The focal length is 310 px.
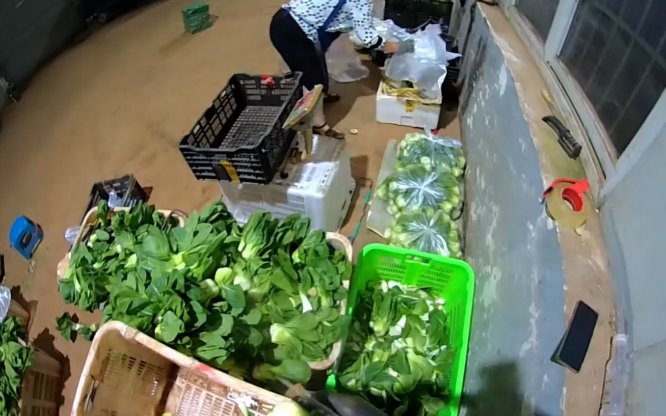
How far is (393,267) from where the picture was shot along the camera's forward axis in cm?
133.7

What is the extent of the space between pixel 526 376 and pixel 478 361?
0.388 metres

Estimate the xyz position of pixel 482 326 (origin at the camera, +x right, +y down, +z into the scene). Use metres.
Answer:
(0.581, 0.450, 1.054)

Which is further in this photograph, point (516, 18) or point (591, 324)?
point (516, 18)

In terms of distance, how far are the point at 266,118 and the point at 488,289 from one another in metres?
1.383

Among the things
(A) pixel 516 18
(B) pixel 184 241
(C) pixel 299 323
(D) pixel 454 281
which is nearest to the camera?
(C) pixel 299 323

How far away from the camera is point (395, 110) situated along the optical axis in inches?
83.18

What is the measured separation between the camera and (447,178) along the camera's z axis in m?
1.627

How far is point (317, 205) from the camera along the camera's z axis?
1.457 meters

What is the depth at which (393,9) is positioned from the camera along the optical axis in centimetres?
310.9

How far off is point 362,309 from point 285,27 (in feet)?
5.715

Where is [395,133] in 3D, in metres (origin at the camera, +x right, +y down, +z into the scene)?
(0.433, -0.531, 2.150)

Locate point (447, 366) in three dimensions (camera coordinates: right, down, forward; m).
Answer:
(0.445, 0.608, 1.046)

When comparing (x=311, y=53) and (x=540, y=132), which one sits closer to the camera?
(x=540, y=132)

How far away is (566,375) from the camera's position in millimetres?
471

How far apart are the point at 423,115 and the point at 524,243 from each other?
1.421 metres

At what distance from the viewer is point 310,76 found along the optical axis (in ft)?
6.050

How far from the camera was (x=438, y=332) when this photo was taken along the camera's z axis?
117.1 centimetres

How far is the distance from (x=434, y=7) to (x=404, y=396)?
410.9 centimetres

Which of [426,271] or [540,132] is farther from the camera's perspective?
[426,271]

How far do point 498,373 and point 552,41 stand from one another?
1.529 m

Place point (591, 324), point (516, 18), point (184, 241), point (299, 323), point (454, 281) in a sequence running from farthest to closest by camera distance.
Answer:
point (516, 18) → point (454, 281) → point (184, 241) → point (299, 323) → point (591, 324)

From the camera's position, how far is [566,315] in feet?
1.813
